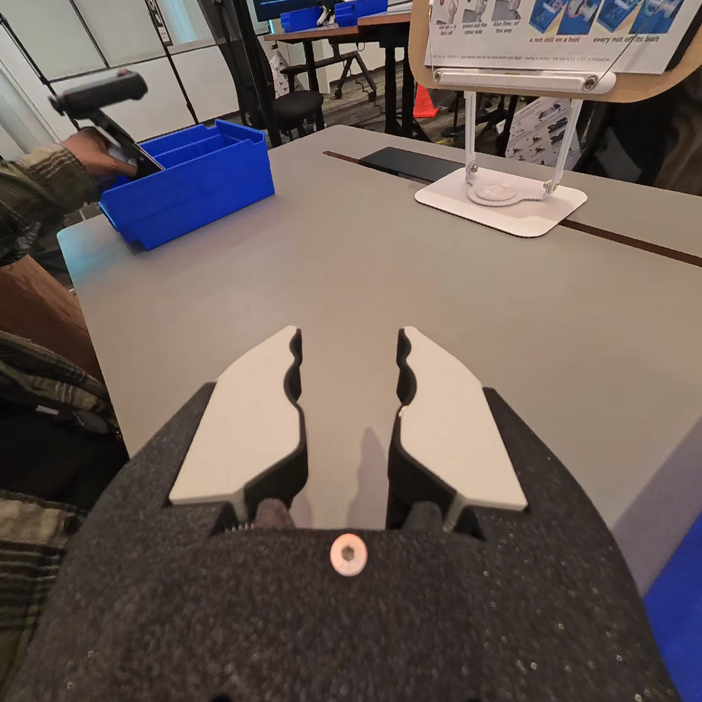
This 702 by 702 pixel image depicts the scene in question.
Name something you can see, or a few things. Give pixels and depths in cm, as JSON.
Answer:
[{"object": "plaid sleeve", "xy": [30, 190], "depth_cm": 41.0}, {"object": "grey table", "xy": [380, 285], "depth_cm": 38.0}]

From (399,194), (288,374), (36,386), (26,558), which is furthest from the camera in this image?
(399,194)

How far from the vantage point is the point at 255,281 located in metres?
0.417

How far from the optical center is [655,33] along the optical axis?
26.4 cm

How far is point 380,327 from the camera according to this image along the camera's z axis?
0.333 m

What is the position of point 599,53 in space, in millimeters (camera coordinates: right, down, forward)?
(247, -296, 293)

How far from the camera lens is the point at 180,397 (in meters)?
0.303

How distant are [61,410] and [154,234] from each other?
0.332 metres

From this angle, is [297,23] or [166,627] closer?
[166,627]

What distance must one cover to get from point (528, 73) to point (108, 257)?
0.669 m

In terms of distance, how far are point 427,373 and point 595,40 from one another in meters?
0.428

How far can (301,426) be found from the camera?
0.077 meters

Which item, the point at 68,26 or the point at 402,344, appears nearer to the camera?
the point at 402,344

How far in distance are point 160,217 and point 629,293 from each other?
66.1 centimetres

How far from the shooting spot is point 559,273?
0.354 meters

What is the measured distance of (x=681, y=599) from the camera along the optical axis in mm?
168

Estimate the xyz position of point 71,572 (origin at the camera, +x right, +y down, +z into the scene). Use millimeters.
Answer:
(-47, 37, 49)

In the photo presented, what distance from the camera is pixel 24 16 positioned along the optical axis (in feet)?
9.723
